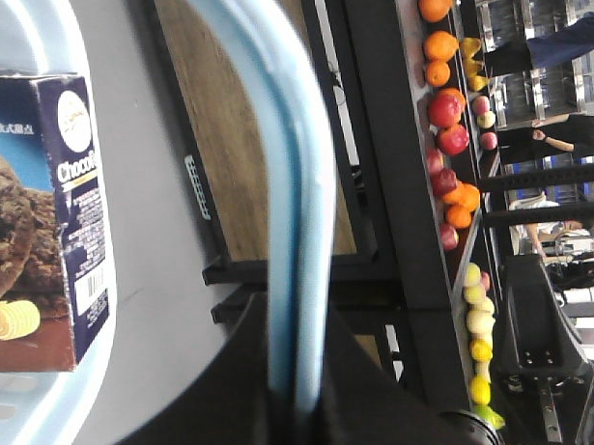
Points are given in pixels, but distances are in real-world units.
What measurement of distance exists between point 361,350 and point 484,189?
171.8 centimetres

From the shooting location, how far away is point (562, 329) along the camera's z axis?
0.314 m

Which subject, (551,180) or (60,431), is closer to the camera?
(60,431)

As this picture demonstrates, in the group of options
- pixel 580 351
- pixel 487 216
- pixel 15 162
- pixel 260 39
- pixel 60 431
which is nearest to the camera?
pixel 260 39

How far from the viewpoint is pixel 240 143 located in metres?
1.268

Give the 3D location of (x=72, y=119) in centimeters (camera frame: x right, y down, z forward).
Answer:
(-9.8, -4.5, 20.6)

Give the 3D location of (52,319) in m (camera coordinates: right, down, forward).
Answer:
(-0.117, 0.046, 0.230)

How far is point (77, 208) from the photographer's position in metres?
0.236

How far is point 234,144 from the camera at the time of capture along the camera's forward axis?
1.278m

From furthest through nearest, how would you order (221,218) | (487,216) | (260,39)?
1. (487,216)
2. (221,218)
3. (260,39)

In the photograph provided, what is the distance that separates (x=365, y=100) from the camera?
1009 millimetres

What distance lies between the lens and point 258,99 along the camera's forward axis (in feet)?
0.247

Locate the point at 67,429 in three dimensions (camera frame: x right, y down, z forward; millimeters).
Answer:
(-113, 102, 239)

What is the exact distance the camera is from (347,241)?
121.8 cm

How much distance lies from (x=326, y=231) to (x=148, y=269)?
4.167 feet

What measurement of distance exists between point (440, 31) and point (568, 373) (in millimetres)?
1286

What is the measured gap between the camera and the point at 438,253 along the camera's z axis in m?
1.040

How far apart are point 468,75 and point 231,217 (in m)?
1.218

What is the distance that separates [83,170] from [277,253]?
0.182 meters

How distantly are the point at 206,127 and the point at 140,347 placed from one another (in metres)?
0.606

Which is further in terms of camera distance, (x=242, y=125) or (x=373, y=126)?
(x=242, y=125)

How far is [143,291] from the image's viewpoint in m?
1.259

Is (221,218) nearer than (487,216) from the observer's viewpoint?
Yes
